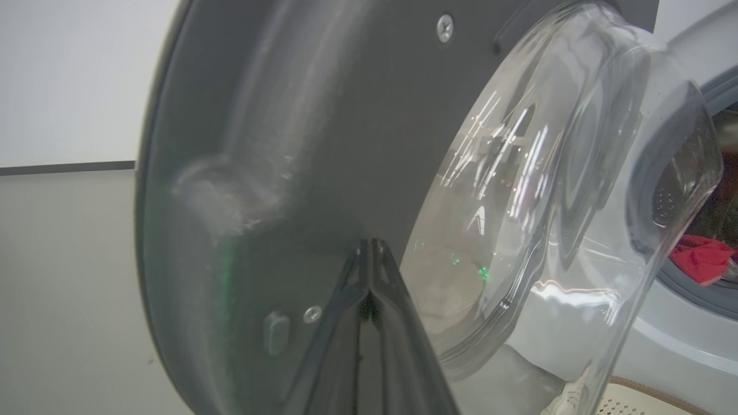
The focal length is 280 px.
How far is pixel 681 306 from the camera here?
382 mm

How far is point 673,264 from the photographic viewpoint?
15.26 inches

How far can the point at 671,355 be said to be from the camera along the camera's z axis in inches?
15.73

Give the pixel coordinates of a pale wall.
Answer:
(70,75)

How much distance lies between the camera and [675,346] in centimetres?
39.6

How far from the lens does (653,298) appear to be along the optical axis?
40.3 centimetres

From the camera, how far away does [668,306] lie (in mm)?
393

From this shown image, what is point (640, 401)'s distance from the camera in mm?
441
